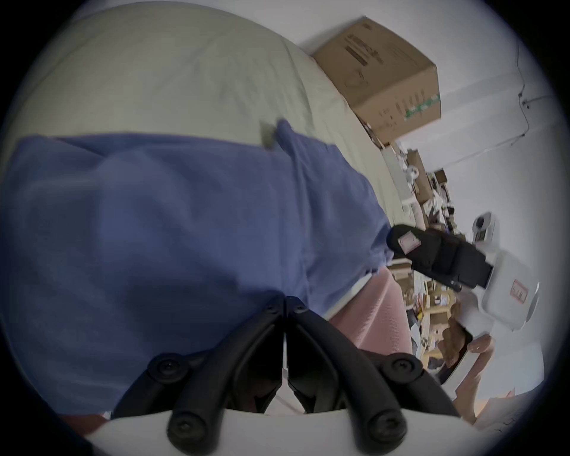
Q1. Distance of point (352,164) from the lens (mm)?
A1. 312 mm

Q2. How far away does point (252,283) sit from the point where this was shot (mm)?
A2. 108 mm

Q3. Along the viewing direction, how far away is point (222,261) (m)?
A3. 0.098 m

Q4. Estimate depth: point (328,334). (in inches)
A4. 2.5 in

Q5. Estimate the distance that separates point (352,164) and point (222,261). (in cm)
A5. 31.5 cm

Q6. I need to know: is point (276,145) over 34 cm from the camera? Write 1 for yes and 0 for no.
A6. 0

